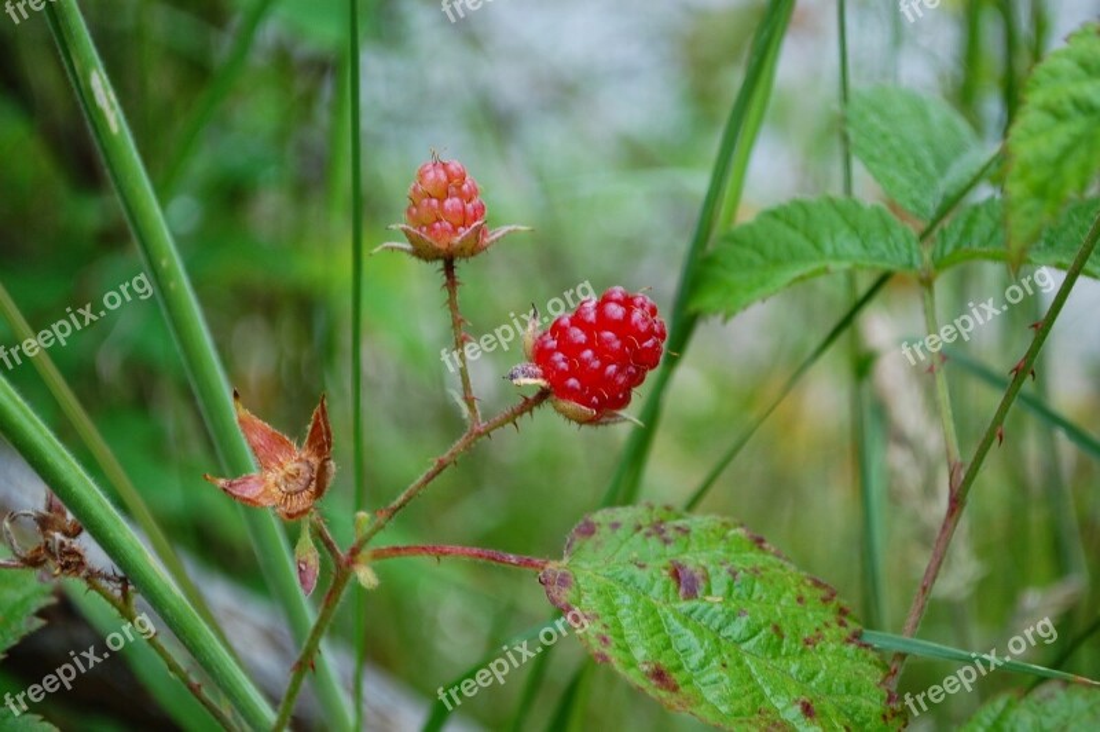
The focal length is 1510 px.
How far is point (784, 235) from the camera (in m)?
0.244
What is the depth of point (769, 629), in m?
0.196
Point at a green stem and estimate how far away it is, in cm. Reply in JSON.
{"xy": [941, 387], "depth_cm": 21.4}
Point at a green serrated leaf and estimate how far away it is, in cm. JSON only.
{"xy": [800, 249], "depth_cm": 24.1}
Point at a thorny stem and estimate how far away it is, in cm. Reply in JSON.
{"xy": [457, 553], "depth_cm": 19.1}
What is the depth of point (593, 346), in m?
0.199
